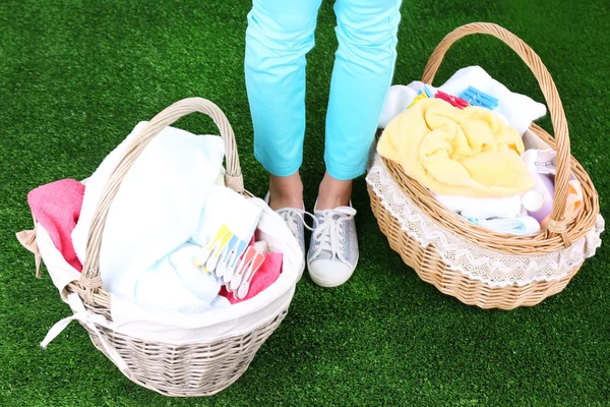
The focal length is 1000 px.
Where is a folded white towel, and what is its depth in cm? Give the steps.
Pixel: (149, 204)
Opposite edges: (101, 275), (200, 136)
Apparent size = sqrt((200 - 101)**2 + (275 - 136)**2) = 171 px
Physical size ~ 27.7 cm
Depth = focal length * physical size / apparent size = 1000 * 27.7 / 171 = 162.0 cm
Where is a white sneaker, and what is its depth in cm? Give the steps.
Pixel: (332, 246)
Opposite edges: (327, 286), (339, 207)
Apparent size = sqrt((339 - 327)**2 + (286 - 207)**2) = 80 px
Physical size ~ 15.2 cm
Depth = focal length * physical size / apparent size = 1000 * 15.2 / 80 = 190.0 cm
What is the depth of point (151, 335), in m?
1.500
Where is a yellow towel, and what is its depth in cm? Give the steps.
Pixel: (456, 151)
Opposite edges: (385, 128), (530, 175)
Apparent size = sqrt((530 - 385)**2 + (175 - 128)**2) = 152 px
Physical size ~ 26.6 cm
Depth = focal length * physical size / apparent size = 1000 * 26.6 / 152 = 175.0 cm
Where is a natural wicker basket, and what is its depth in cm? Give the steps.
Pixel: (162, 356)
Opposite edges: (158, 114), (178, 395)
Apparent size = sqrt((178 - 158)**2 + (395 - 114)**2) = 282 px
Physical size ~ 44.3 cm
Depth = focal length * physical size / apparent size = 1000 * 44.3 / 282 = 157.1 cm
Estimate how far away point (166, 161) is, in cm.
166.1
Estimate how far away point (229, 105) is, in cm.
218.4
